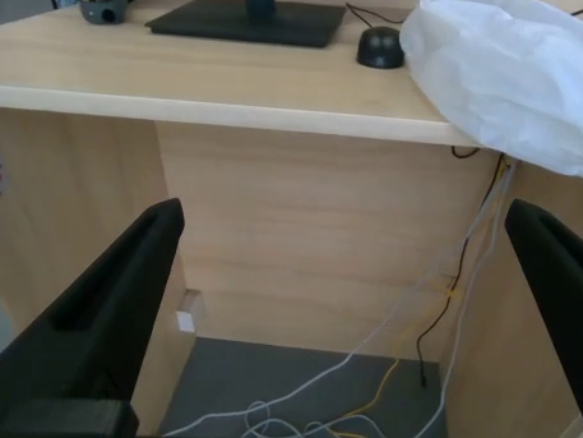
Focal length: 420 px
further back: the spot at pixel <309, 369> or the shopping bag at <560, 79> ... The spot at pixel <309, 369>.
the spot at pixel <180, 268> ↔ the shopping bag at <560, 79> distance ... 97.7cm.
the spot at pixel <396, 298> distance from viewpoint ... 104.2cm.
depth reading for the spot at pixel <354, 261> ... 99.7cm.
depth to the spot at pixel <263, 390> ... 111.4cm.
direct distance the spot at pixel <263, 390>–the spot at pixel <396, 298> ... 43.6cm.
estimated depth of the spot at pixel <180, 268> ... 108.7cm.
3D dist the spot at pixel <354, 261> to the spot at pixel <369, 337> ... 27.5cm.
